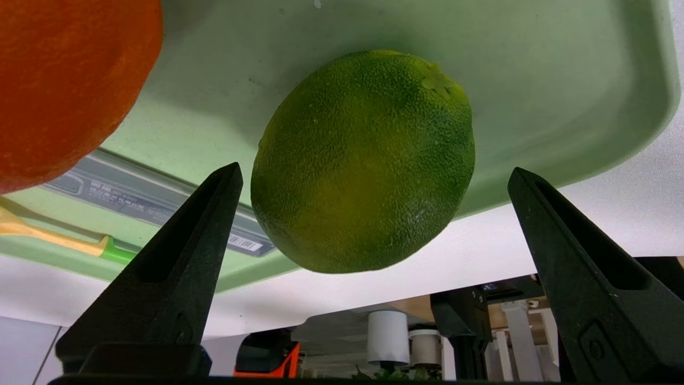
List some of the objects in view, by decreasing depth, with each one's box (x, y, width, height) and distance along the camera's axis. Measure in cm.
1. white cylinder: [367, 311, 43, 54], 240.1 cm
2. orange black device: [234, 329, 66, 49], 54.9 cm
3. wooden handle green brush: [0, 206, 136, 59], 21.7 cm
4. gray plastic strip: [43, 149, 232, 108], 16.2 cm
5. green plastic tray: [0, 0, 680, 291], 12.0 cm
6. green citrus fruit: [251, 50, 224, 223], 8.2 cm
7. orange fruit: [0, 0, 162, 194], 5.9 cm

